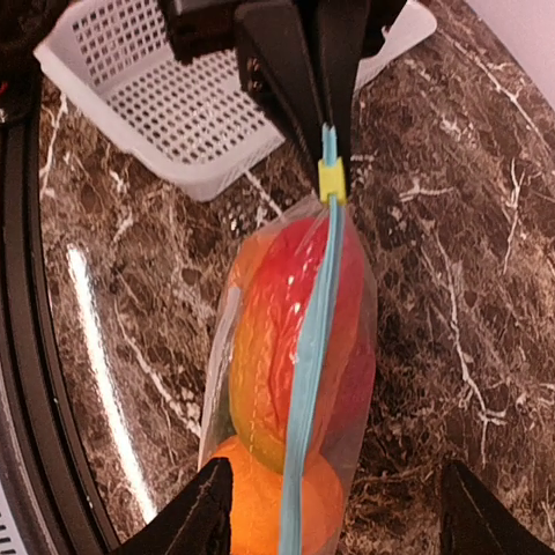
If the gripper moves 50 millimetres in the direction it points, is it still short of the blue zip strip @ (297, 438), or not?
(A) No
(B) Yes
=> (A)
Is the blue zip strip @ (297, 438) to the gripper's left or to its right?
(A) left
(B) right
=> (A)
